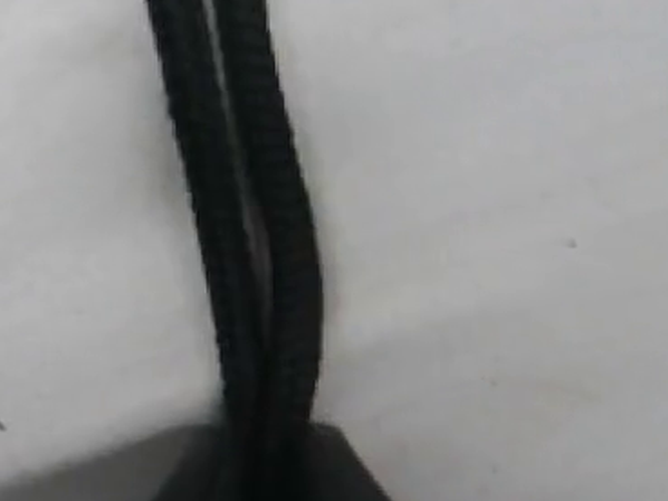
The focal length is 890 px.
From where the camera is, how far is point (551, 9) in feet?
0.377

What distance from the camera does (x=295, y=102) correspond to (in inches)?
4.48

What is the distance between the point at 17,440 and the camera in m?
0.116

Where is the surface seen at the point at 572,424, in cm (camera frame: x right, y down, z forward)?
(3.1, 2.3, 12.1)

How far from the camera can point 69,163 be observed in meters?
0.113

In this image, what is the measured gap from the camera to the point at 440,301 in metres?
0.118

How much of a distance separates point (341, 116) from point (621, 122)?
3.5 cm

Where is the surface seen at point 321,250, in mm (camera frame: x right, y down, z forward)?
(-2, 0, 116)

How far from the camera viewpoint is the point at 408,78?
11.5 cm

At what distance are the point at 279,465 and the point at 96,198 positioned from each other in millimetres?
42

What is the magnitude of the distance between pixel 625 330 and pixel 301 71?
5.3 centimetres

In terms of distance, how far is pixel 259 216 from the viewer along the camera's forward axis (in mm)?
114

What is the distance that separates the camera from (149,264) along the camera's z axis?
115mm

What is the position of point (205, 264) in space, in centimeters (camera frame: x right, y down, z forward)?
(-1.6, 0.2, 11.2)

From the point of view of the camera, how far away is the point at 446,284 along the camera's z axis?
11.7cm

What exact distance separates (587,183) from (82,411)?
2.83 inches

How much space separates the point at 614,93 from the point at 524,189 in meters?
0.016
